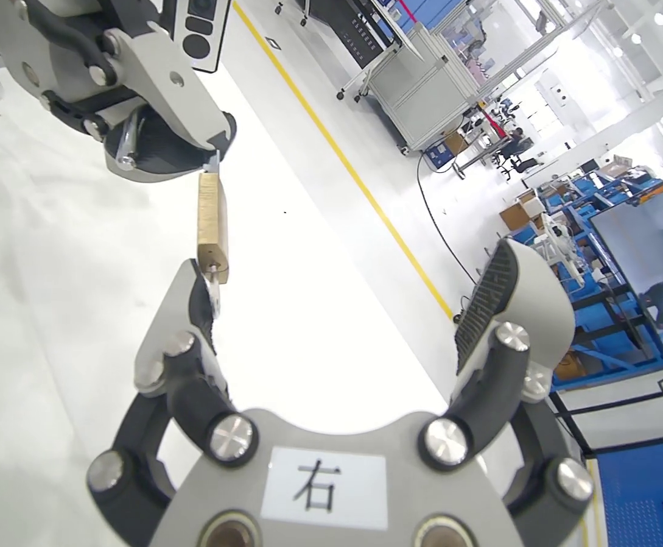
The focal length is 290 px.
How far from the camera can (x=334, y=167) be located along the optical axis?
2016 millimetres

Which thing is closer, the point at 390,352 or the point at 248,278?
the point at 248,278

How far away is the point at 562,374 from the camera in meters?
2.55

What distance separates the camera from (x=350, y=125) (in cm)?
247.0

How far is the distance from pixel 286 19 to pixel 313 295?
3.34 m

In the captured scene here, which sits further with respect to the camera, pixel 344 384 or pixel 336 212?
pixel 336 212

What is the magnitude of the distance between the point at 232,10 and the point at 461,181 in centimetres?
347.5

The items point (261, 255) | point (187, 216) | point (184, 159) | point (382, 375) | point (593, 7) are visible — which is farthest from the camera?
point (593, 7)

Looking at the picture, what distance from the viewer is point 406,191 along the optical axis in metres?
2.66

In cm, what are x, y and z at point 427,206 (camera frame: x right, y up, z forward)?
(97.3, 68.6, 284.5)

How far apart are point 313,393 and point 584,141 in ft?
24.01

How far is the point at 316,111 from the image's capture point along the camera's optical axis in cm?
218.2

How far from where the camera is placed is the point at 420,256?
2325mm

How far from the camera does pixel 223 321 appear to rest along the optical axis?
31.6cm

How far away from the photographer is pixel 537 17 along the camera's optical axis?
6.885 ft

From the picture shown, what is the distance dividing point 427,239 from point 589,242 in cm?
289.0

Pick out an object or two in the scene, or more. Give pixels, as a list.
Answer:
- key (215, 287)
- brass padlock (210, 226)

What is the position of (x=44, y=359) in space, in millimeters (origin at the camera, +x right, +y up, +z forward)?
(-224, -69, 213)
